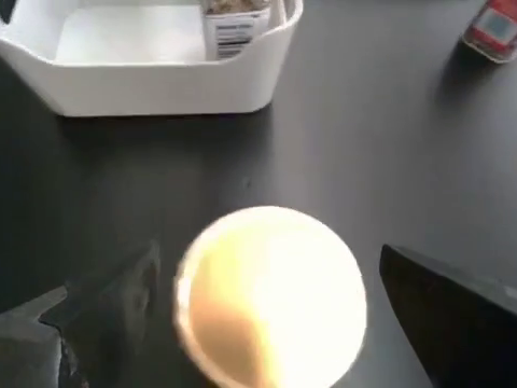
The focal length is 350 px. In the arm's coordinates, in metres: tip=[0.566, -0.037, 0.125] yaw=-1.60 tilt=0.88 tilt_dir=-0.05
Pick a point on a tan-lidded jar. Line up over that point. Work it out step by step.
Tan-lidded jar: at (247, 280)
Where the gripper would land: (272, 257)
Offset right in the picture: about -0.008 m
Offset up in the picture: about -0.007 m
Picture right, in the arm's axes = (cos(yaw), sin(yaw)) = (cos(-1.60), sin(-1.60)) = (-0.029, -1.000)
Picture up, in the arm's axes = (-sin(yaw), cos(yaw)) = (1.000, -0.029)
Move = offset right * picture right + offset up * picture up = -0.008 * (-0.029, -1.000) + (-0.007) * (1.000, -0.029) = (-0.007, 0.008) m
New position = tip + move = (0.566, -0.037) + (-0.007, 0.008) = (0.559, -0.029) m
Distance to move = sqrt((-0.007)^2 + 0.008^2) = 0.011 m
Lined up before the move (within 0.02 m)? 0.011 < 0.02, so yes
